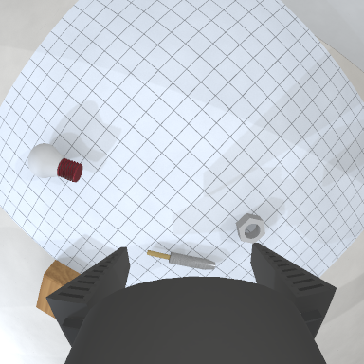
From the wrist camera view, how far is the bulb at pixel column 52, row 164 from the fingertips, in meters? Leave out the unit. 0.108
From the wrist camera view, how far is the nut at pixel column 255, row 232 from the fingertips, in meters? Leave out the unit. 0.059
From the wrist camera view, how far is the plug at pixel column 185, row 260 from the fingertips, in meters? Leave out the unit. 0.031
